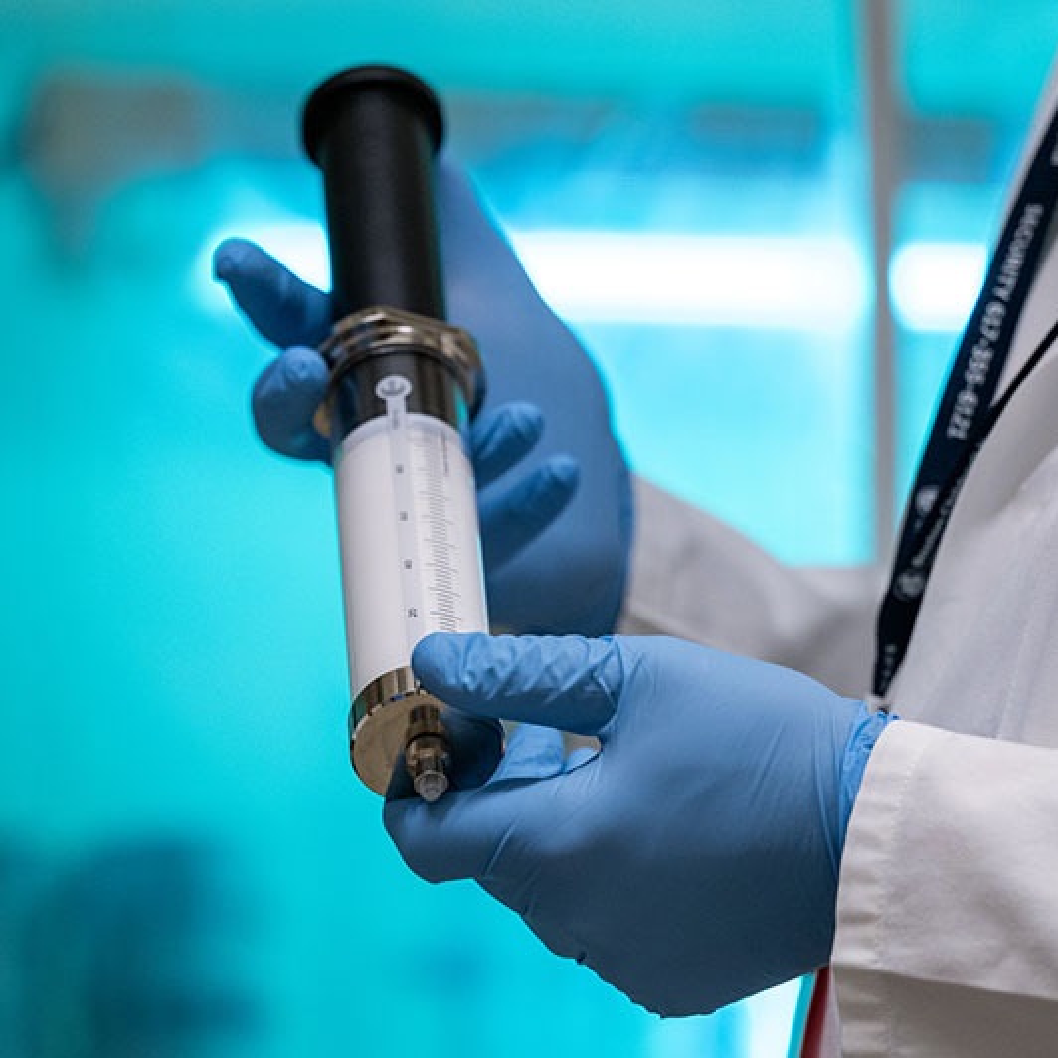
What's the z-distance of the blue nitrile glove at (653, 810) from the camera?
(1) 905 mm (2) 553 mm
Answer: 1
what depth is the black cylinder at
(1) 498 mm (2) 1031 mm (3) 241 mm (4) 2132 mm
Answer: 2
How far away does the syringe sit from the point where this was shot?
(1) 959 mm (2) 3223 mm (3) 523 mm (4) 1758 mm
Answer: 1
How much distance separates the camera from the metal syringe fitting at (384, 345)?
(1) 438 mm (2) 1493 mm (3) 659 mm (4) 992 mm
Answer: 4
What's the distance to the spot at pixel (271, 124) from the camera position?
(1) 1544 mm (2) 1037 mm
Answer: 1
